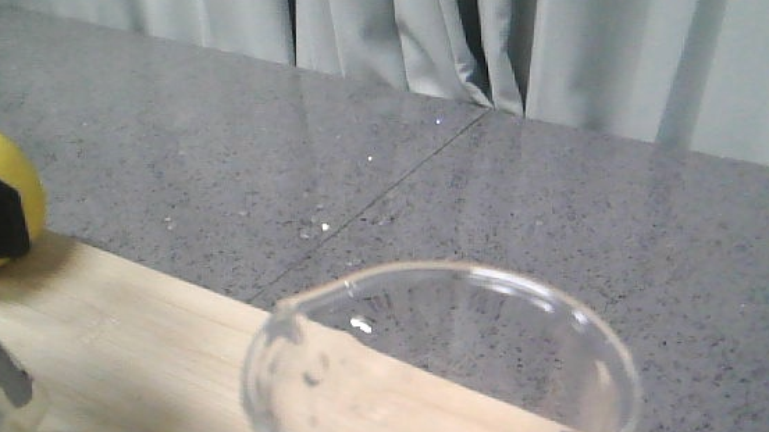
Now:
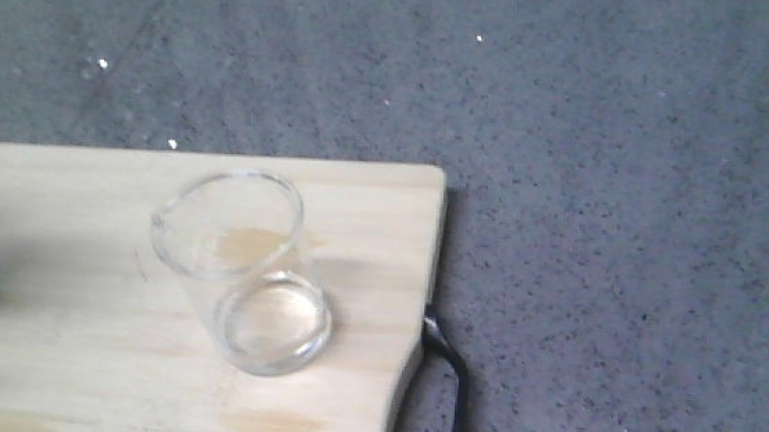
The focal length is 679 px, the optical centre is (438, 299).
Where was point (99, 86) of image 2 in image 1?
[313, 249]
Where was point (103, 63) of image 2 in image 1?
[325, 227]
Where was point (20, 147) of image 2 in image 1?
[210, 294]
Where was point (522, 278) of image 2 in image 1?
out of view
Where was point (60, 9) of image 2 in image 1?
[304, 166]
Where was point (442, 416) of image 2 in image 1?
out of view
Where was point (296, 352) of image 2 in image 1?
out of view
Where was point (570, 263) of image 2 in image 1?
out of view
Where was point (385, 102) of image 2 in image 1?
hidden
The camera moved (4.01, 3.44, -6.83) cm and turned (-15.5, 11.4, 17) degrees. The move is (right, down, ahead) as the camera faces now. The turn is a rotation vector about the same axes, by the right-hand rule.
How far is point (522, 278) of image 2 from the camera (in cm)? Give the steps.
In image 1: out of view, so can't triangulate
Estimated depth: about 29.9 cm
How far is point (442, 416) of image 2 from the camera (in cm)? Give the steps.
In image 1: out of view, so can't triangulate
Estimated depth: about 25.7 cm
